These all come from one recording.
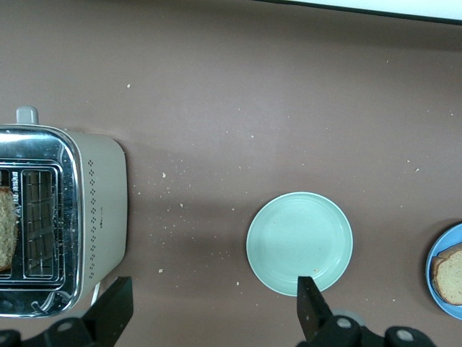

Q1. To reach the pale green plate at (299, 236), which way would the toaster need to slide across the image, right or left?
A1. right

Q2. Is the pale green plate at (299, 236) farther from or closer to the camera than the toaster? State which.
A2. farther

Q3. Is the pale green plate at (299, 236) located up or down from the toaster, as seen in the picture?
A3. down

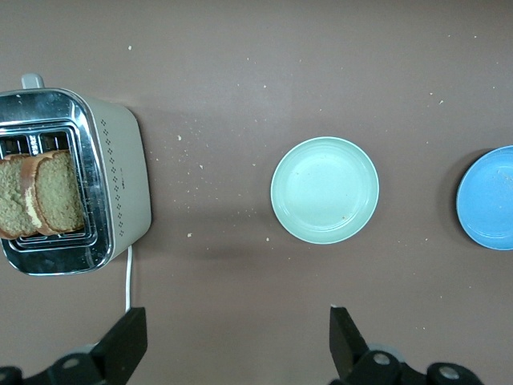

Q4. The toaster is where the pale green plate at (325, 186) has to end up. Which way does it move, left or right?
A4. left

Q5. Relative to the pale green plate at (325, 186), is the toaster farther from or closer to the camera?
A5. closer

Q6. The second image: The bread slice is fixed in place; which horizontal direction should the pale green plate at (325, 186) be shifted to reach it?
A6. left

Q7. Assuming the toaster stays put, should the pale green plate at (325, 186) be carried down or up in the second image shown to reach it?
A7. up

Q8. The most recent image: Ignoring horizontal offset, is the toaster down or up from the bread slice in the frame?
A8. up

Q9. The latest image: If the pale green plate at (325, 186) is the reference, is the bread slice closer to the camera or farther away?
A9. closer

